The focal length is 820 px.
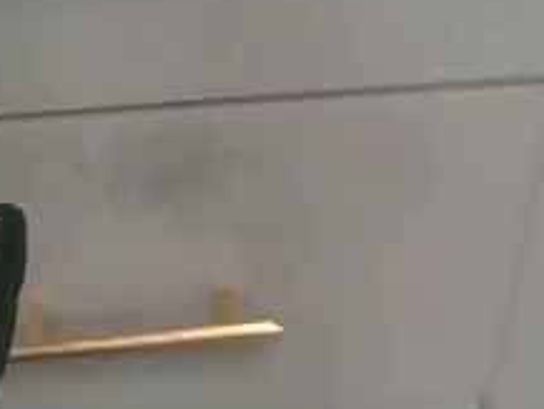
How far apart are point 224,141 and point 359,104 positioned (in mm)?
65

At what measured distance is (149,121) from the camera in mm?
374

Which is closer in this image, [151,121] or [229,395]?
[151,121]

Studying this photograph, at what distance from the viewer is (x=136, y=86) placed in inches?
14.26

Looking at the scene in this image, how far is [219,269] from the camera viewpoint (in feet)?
1.451

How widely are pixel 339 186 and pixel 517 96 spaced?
9.5 centimetres

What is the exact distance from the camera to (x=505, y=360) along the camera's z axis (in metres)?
0.529

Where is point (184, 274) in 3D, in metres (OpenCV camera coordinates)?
(-0.047, 0.038, 0.442)

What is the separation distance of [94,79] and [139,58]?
0.022 metres

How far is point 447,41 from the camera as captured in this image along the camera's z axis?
1.193ft

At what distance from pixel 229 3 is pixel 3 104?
0.356ft

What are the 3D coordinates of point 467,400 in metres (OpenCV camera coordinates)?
(0.135, 0.135, 0.557)

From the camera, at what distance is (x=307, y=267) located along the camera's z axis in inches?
17.63

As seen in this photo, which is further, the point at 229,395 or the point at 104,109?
the point at 229,395

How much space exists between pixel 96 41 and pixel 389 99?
0.133 meters

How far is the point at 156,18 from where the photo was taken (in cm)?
34.3

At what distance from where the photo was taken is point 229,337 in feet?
1.480

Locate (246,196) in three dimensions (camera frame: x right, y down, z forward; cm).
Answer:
(-1.2, -0.4, 41.0)

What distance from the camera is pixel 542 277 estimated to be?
0.475 meters

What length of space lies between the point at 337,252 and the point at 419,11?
5.63 inches
